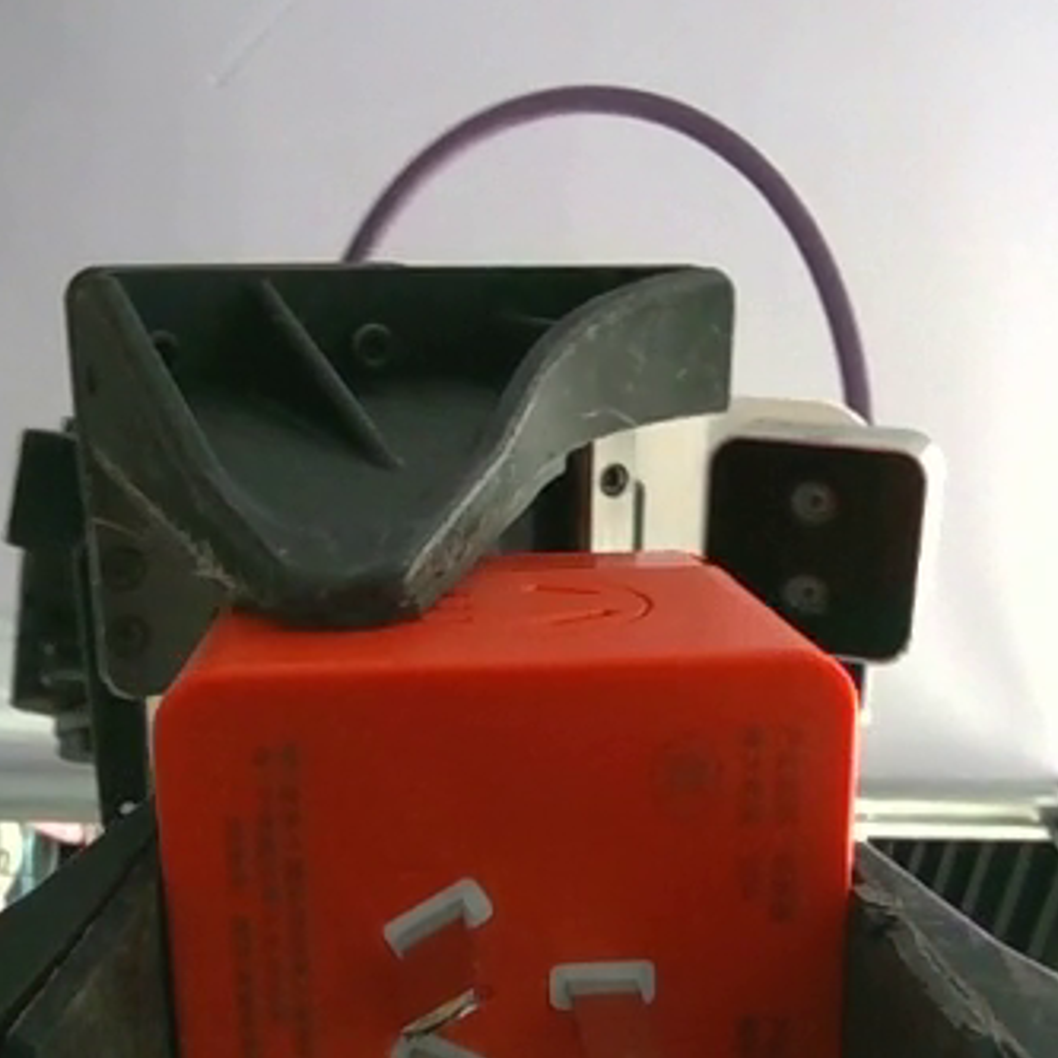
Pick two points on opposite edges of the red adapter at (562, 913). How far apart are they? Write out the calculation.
Actual size ≈ 5.8 cm
Opposite edges: (171, 945), (845, 891)
Apparent size = √((845 - 171)² + (945 - 891)²) = 676 px
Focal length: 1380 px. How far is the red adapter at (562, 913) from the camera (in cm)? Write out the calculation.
Depth = focal length · actual size / apparent size = 1380 · 5.8 / 676 = 11.8 cm
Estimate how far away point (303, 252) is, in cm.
76.3
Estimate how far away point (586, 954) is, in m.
0.119
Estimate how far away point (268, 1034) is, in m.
0.116
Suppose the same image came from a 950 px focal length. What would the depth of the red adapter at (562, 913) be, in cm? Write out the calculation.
Depth = focal length · actual size / apparent size = 950 · 5.8 / 676 = 8.2 cm
